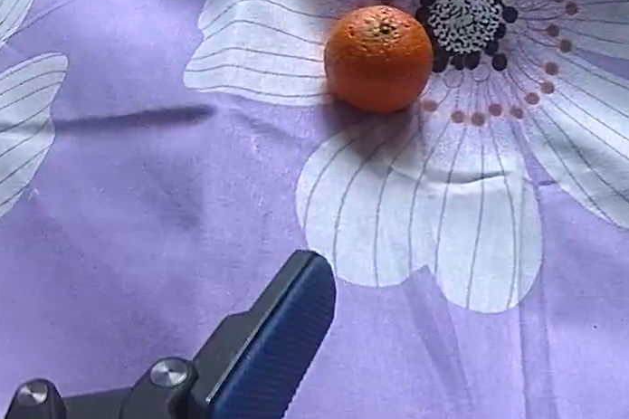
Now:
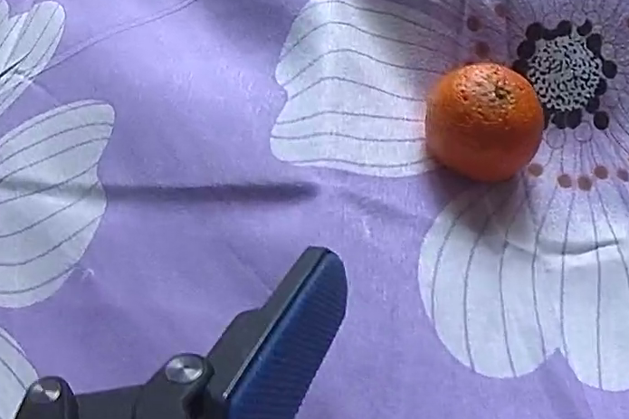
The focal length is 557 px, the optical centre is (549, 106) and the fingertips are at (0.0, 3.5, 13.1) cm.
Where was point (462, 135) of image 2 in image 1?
[348, 67]
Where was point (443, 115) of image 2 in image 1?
[334, 50]
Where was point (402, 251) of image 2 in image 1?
[285, 166]
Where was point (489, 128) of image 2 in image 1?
[371, 59]
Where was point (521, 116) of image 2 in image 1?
[403, 49]
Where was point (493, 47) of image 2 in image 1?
out of view
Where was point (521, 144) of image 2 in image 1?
[404, 76]
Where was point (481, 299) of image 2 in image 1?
[357, 215]
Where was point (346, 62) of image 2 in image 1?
[256, 9]
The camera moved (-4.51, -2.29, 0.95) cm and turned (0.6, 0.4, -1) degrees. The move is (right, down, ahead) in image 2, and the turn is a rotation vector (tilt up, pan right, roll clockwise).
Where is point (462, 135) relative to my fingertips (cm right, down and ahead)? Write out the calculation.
Same point in image 1: (348, 67)
Lens distortion: too large to triangulate
Depth ≈ 18.1 cm
Right of the camera = (x − centre x) × depth ÷ focal length = (462 − 549) × 18.1 ÷ 557 = -2.8 cm
Down from the camera = (y − centre y) × depth ÷ focal length = (135 − 106) × 18.1 ÷ 557 = 0.9 cm
Offset = (right, down, depth) − fingertips = (-2.8, 0.9, 18.1) − (0.0, 3.5, 13.1) = (-2.8, -2.6, 5.0) cm
Between the fingers? no
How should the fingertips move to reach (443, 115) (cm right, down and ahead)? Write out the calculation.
Same point in image 1: (334, 50)
Lens distortion: too large to triangulate
Depth ≈ 18.2 cm
Right of the camera = (x − centre x) × depth ÷ focal length = (443 − 549) × 18.2 ÷ 557 = -3.5 cm
Down from the camera = (y − centre y) × depth ÷ focal length = (115 − 106) × 18.2 ÷ 557 = 0.3 cm
Offset = (right, down, depth) − fingertips = (-3.5, 0.3, 18.2) − (0.0, 3.5, 13.1) = (-3.5, -3.2, 5.1) cm
Between the fingers? no
